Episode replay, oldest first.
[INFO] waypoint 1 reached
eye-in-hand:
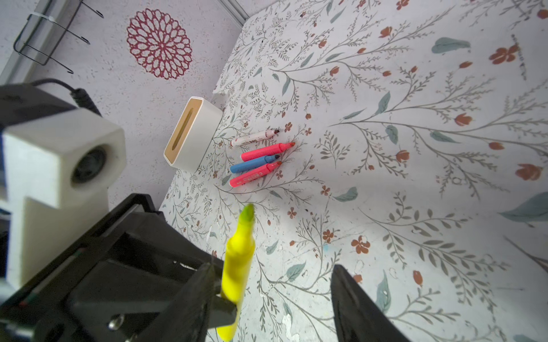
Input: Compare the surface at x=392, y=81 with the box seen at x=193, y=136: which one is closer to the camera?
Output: The surface at x=392, y=81.
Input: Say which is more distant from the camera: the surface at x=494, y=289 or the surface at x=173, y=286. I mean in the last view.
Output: The surface at x=494, y=289.
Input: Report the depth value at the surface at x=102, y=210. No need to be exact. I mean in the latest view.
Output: About 13 centimeters.
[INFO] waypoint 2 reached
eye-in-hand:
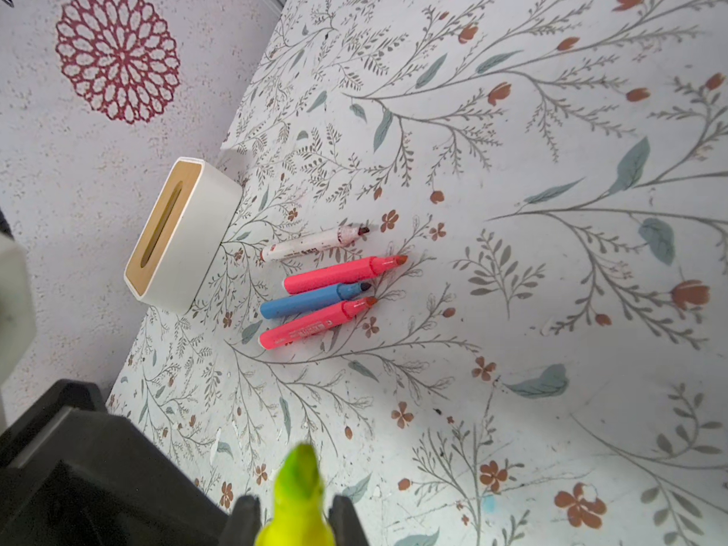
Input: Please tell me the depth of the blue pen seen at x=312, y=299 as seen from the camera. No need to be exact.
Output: About 31 centimeters.
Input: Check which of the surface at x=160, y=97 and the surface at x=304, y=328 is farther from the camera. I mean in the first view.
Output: The surface at x=160, y=97.
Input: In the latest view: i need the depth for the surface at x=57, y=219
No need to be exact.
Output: About 52 centimeters.
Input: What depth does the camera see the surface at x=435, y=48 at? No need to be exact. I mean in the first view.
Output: About 21 centimeters.
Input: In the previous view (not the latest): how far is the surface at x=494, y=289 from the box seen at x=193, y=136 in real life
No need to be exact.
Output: About 51 centimeters.
